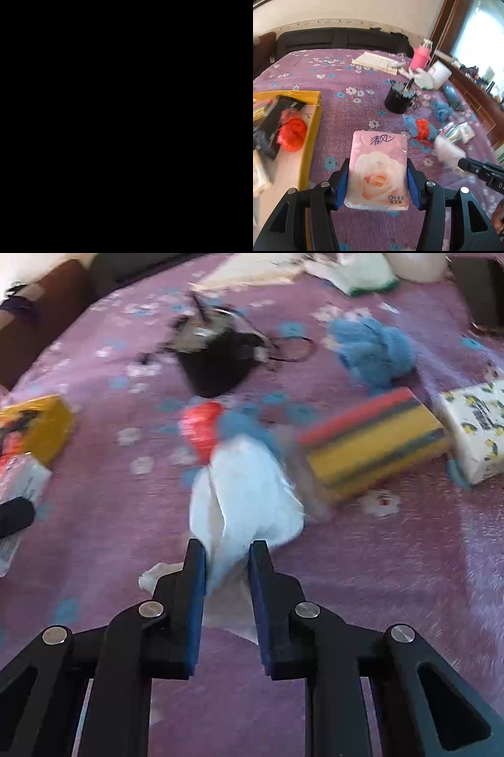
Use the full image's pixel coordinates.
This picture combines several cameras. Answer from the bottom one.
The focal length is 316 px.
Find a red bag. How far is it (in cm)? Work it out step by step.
Position in the image: (201, 426)
Edge pixels: (194, 452), (205, 400)
Size in the image = √((205 − 194)² + (452 − 400)²) = 53 px
Physical size ≈ 3.5 cm
Distance from the camera = focal length × physical size / size in the image = 316 × 3.5 / 53 = 20.9 cm
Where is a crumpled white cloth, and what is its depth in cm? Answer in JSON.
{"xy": [249, 492], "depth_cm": 13.4}
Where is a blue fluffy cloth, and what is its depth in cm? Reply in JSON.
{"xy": [372, 354], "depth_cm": 17.7}
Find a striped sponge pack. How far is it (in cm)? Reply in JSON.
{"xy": [372, 441], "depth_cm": 15.8}
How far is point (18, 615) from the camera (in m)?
0.20
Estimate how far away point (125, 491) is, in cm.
23.4
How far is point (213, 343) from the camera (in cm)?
22.8
